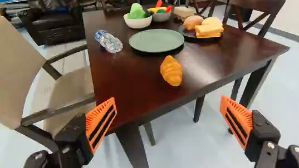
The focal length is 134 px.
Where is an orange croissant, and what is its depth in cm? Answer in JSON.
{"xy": [170, 71], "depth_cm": 39.0}
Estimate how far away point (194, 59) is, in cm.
50.7
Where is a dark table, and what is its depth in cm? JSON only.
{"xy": [220, 59], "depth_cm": 50.9}
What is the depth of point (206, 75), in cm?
42.7
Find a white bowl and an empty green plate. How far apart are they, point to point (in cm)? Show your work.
White bowl: at (137, 20), depth ≈ 72.4 cm
Empty green plate: at (156, 41), depth ≈ 62.9 cm
Gap across the image ≈ 17.5 cm
Depth gap = 72.4 − 62.9 = 9.5 cm
Total distance = √(gap across the image² + depth gap²) = √(17.5² + 9.5²) = 19.9 cm
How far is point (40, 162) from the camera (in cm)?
9.7
